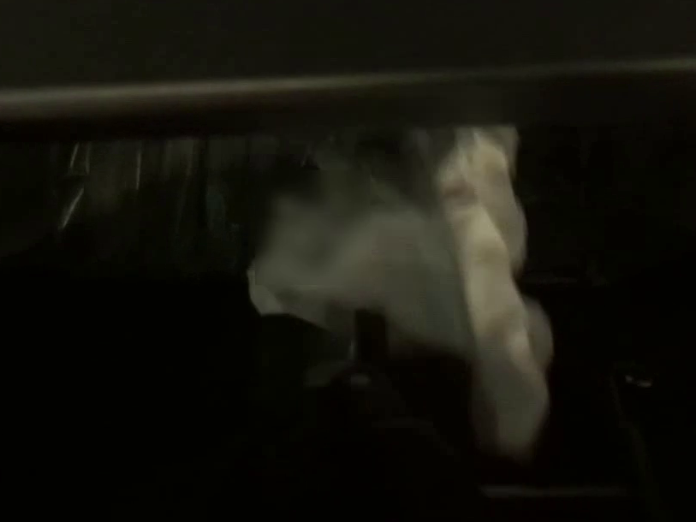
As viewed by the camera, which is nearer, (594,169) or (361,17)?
(361,17)

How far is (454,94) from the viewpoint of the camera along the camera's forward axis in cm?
8.4

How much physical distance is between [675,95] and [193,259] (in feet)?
1.392

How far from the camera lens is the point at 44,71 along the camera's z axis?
87 millimetres

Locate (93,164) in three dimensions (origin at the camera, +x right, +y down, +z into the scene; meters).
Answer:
(-0.157, -0.060, 0.389)

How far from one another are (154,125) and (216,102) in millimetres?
13

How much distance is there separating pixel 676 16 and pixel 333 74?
4.4cm

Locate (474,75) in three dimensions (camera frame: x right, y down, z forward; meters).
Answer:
(0.016, -0.024, 0.082)

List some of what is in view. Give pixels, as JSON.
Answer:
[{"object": "paper", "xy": [498, 291]}]

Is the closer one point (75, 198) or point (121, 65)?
point (121, 65)

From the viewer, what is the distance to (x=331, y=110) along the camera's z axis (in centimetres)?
8.8

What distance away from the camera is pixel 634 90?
0.272 feet

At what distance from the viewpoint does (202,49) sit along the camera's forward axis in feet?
0.279

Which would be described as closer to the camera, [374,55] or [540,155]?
[374,55]

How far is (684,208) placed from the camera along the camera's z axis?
1.039 ft

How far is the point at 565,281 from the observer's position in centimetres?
45.7

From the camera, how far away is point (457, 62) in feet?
0.267
